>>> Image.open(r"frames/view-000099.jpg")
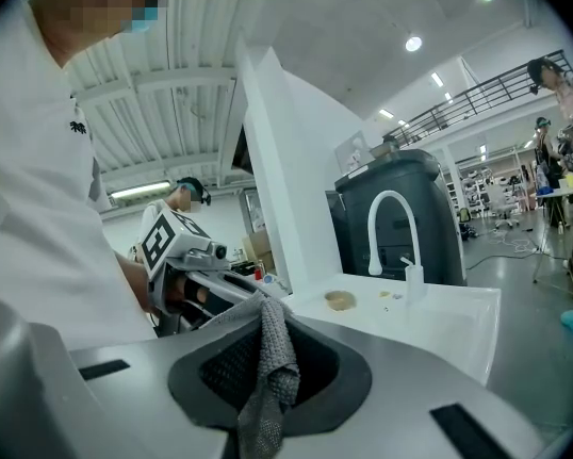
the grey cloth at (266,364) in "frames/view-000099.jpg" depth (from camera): 6.9 centimetres
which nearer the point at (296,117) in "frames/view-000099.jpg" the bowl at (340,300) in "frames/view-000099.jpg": The bowl at (340,300) in "frames/view-000099.jpg"
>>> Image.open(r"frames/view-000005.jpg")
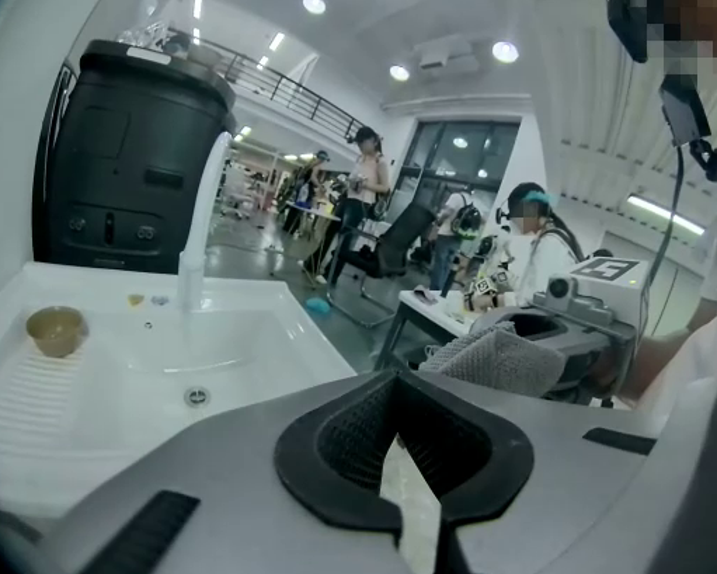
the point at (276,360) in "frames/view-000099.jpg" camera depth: 7.0 centimetres
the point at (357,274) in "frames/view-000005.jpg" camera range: 253.4 centimetres
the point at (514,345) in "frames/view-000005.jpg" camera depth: 8.9 centimetres
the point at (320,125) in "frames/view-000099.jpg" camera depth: 223.1 centimetres
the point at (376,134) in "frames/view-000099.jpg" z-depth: 293.6 centimetres
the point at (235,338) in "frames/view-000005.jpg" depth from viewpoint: 49.1 centimetres
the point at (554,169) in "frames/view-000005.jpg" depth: 172.3 centimetres
